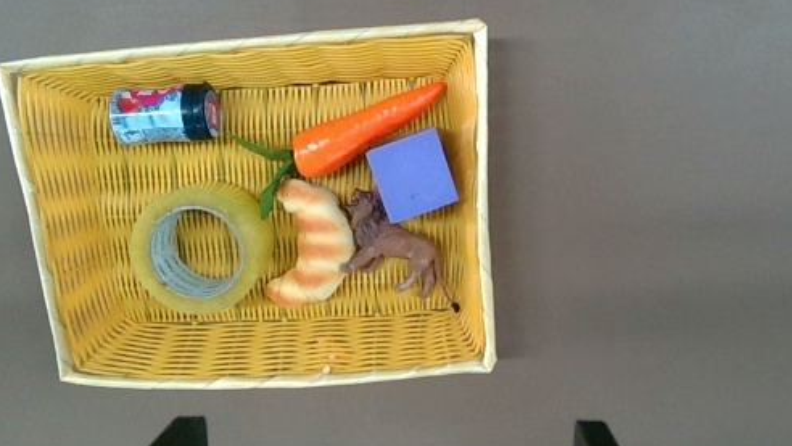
Width across the yellow basket @ <89, 185>, please.
[A] 12.3 centimeters
[B] 21.7 centimeters
[C] 38.2 centimeters
[D] 7.0 centimeters
-> [C]
Not the length, the width: how wide is the tape @ <171, 282>?
[A] 79.3 centimeters
[B] 42.1 centimeters
[C] 11.9 centimeters
[D] 22.4 centimeters
-> [C]
For a 2 centimeters opening, is the small jar @ <179, 113> narrow enough?
[A] No
[B] Yes
-> [A]
How long is the small jar @ <179, 113>, as best you can tell?
[A] 5.2 centimeters
[B] 3.1 centimeters
[C] 8.6 centimeters
-> [C]
The yellow basket @ <89, 185> is how far from the camera?
[A] 122.0 centimeters
[B] 56.2 centimeters
[C] 265.0 centimeters
-> [B]
